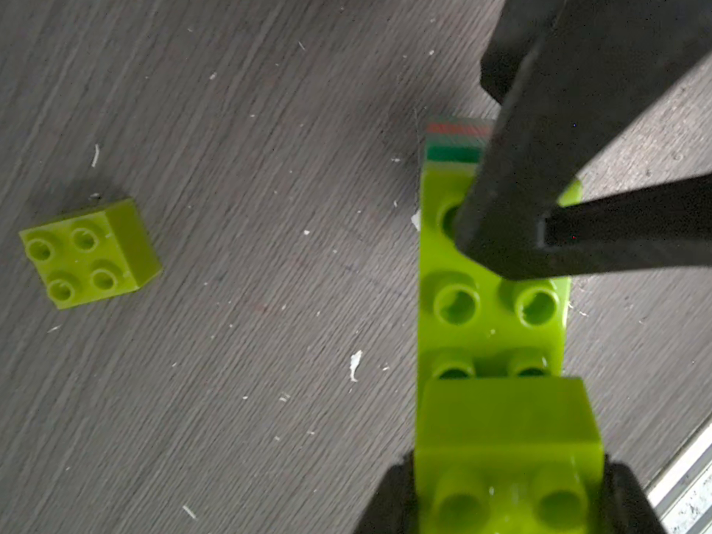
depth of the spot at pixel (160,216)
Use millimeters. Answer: 238 millimeters.
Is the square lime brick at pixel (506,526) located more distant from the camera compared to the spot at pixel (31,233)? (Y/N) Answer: N.
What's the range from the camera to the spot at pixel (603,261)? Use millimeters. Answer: 72 millimeters.
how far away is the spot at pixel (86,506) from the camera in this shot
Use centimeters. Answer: 30 centimeters.
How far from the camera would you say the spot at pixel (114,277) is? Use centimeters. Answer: 23 centimeters.
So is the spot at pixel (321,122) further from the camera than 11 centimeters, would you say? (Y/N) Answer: Y.
